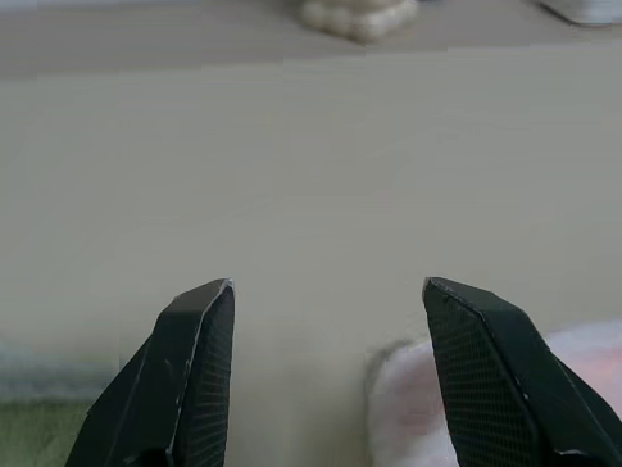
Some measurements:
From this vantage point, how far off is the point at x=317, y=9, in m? 0.464
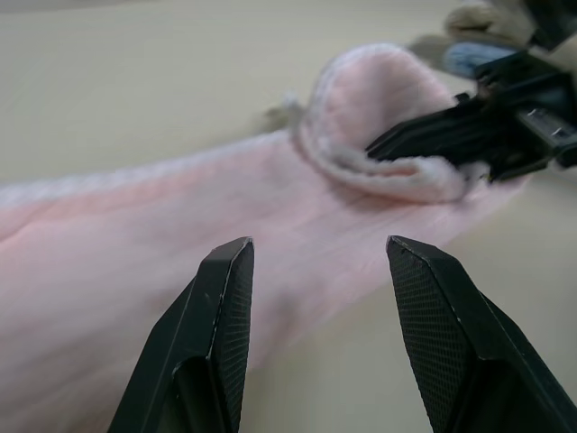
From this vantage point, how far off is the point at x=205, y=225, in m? 0.165
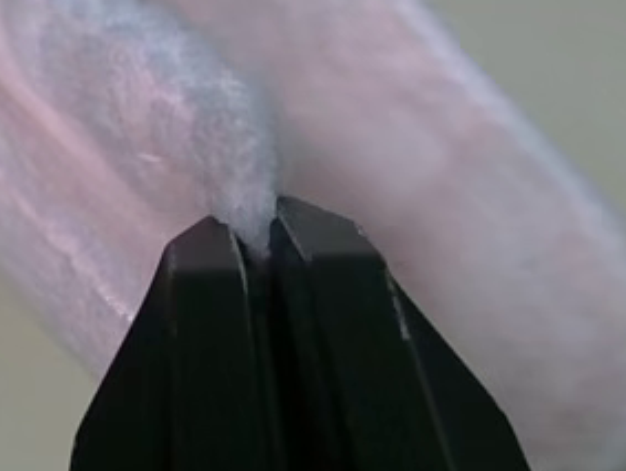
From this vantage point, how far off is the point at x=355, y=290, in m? 0.074
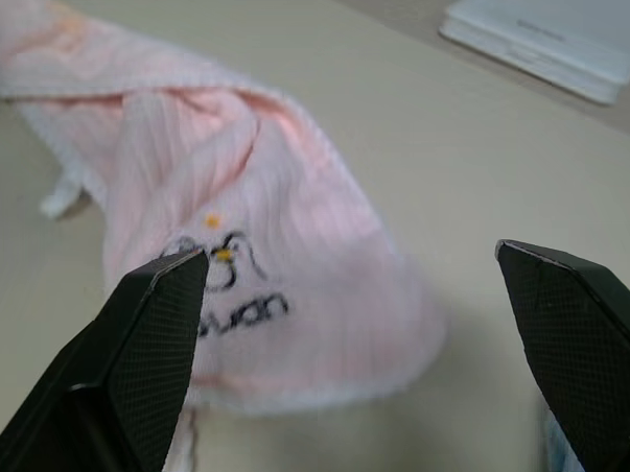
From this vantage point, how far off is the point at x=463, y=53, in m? 0.414
